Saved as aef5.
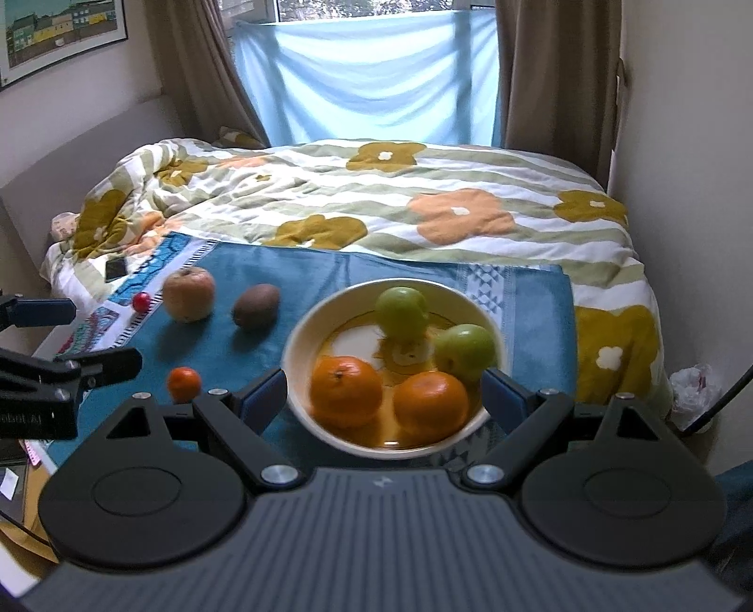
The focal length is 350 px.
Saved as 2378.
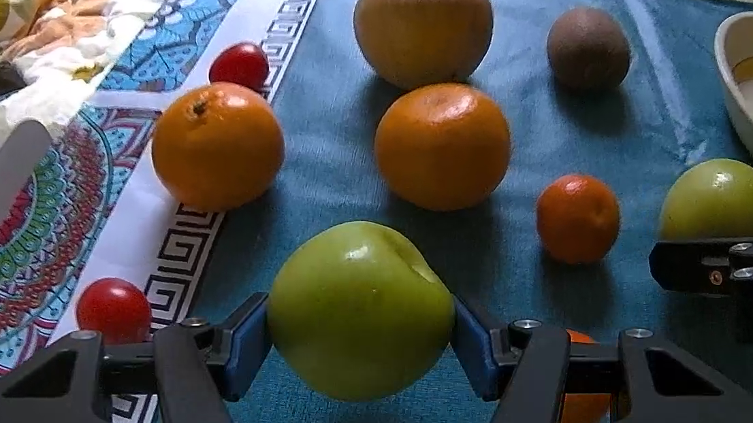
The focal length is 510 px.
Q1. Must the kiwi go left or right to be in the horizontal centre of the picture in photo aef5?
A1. Right

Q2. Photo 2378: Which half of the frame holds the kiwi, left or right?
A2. Right

